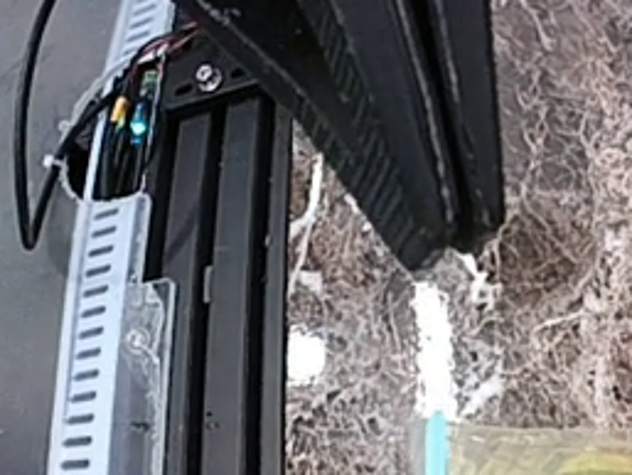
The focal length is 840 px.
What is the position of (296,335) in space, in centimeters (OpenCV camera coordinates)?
(-0.8, 4.1, 35.0)

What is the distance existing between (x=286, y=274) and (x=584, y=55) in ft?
0.524

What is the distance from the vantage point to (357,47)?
9.4 cm

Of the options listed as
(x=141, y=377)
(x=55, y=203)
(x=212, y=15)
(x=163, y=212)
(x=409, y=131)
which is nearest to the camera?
(x=409, y=131)

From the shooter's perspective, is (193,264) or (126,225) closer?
(193,264)

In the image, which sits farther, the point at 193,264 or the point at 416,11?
the point at 193,264

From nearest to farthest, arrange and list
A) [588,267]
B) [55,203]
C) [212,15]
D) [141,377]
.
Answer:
[212,15], [588,267], [141,377], [55,203]

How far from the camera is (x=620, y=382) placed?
27.8 centimetres

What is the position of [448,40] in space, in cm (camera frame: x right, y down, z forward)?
(1.5, -2.3, 9.6)

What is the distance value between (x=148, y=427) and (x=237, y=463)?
0.159 feet

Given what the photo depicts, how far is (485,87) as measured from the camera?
9.8cm

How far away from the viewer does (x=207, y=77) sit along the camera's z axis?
425mm

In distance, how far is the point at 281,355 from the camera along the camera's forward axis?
0.348m

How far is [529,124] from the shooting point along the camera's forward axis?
0.340 meters

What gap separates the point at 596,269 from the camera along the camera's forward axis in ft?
0.983

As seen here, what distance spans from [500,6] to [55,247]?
261 millimetres

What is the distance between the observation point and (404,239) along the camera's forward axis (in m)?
0.104

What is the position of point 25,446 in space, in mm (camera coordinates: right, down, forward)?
(-143, 103, 391)

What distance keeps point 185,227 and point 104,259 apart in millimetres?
50

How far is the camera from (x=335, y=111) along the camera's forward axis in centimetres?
11.3

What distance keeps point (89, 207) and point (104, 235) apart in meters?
0.024

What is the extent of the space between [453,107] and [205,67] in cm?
34.8

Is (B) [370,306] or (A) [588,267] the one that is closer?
(A) [588,267]
